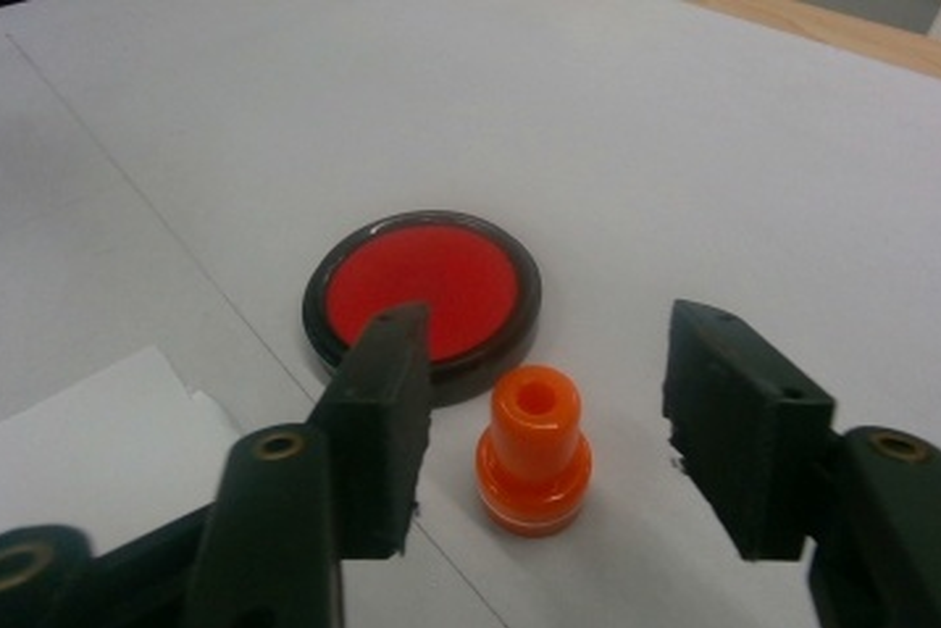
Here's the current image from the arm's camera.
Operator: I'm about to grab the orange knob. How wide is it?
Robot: 2.5 cm
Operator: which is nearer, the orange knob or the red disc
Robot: the orange knob
